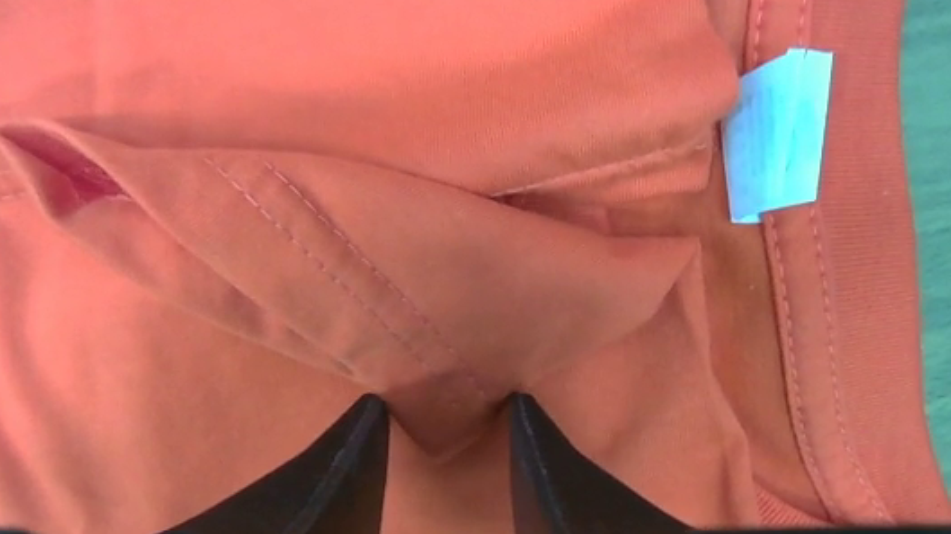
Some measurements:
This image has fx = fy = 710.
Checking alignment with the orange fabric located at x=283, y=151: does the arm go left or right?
Left
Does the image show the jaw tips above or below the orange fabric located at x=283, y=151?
Below
